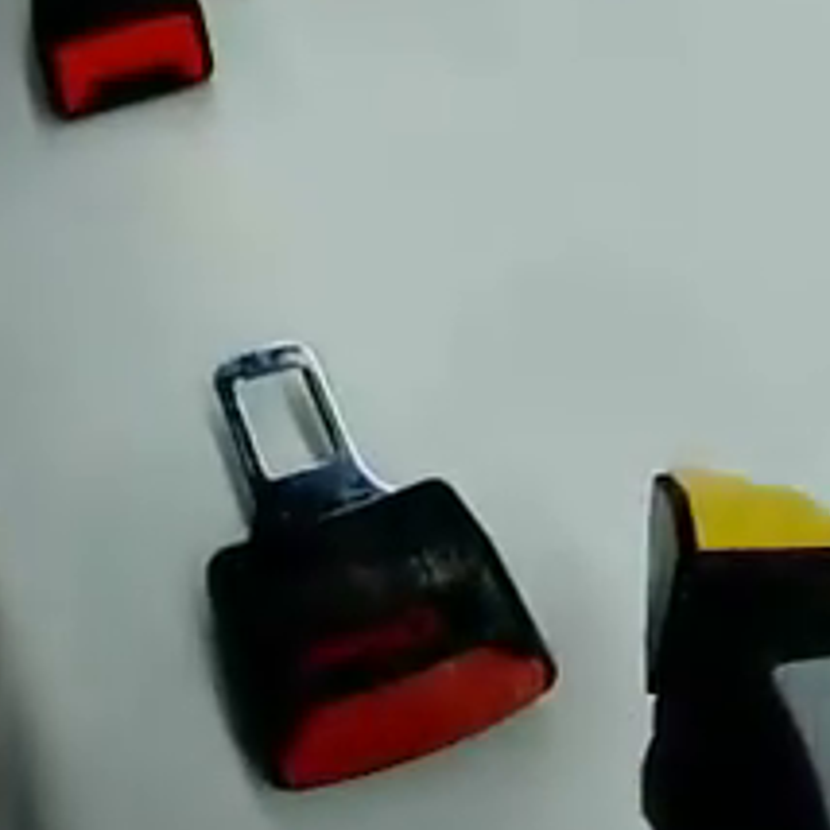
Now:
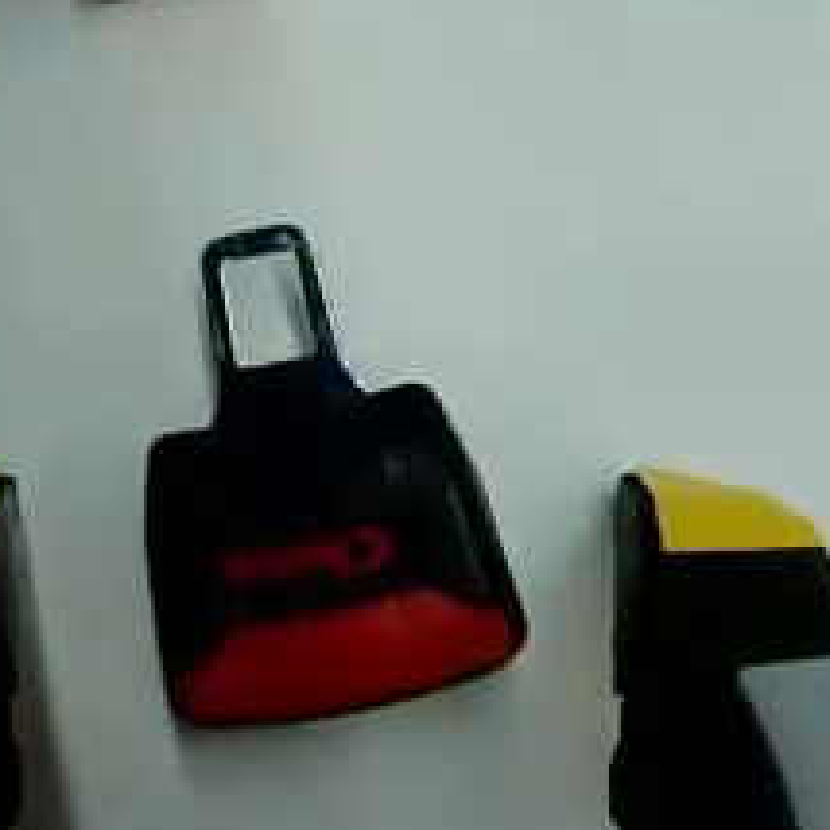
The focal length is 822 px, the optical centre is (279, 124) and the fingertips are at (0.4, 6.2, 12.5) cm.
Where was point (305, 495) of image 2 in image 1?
[354, 585]
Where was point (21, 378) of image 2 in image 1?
[49, 503]
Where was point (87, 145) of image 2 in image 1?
[72, 270]
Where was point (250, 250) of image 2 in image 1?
[259, 370]
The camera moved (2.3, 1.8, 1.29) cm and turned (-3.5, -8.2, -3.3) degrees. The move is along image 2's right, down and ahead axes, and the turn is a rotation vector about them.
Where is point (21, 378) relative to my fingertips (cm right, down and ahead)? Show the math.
Same point in image 1: (49, 503)
Lens distortion: significant, but it mostly cancels in the depth
With the camera's turn undone = (49, 503) rotated by (3.5, 8.2, 3.3) degrees = (157, 424)
Parallax in x = 157 - 21 = 136 px
Pixels from centre = 157 - 279 = -122 px
Depth = (focal length * move right - pixels from centre * move ahead) / parallax = (822 * 2.3 - (-122) * 1.29) / 136 = (1890.6 - (-157.38)) / 136 = 2047.98 / 136 = 15.1 cm
Right of the camera ~ -5.1 cm
Down from the camera ~ 5.0 cm
Offset = (right, down, depth) - fingertips = (-5.1, 5.0, 15.1) - (0.4, 6.2, 12.5) = (-5.5, -1.2, 2.6) cm
Would closing now pinch that exact spot? no
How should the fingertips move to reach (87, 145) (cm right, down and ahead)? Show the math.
Same point in image 1: (72, 270)
Lens distortion: small
With the camera's turn undone = (72, 270) rotated by (3.5, 8.2, 3.3) degrees = (188, 207)
Parallax in x = 188 - 87 = 101 px
Pixels from centre = 188 - 279 = -91 px
Depth = (focal length * move right - pixels from centre * move ahead) / parallax = (822 * 2.3 - (-91) * 1.29) / 101 = (1890.6 - (-117.39)) / 101 = 2007.99 / 101 = 19.9 cm
Right of the camera = (x - centre x) * depth / focal length = (87 - 279) * 19.9 / 822 = -4.6 cm
Down from the camera = (y - centre y) * depth / focal length = (145 - 124) * 19.9 / 822 = 0.5 cm
Offset = (right, down, depth) - fingertips = (-4.6, 0.5, 19.9) - (0.4, 6.2, 12.5) = (-5.0, -5.7, 7.4) cm
Would closing now pinch that exact spot? no
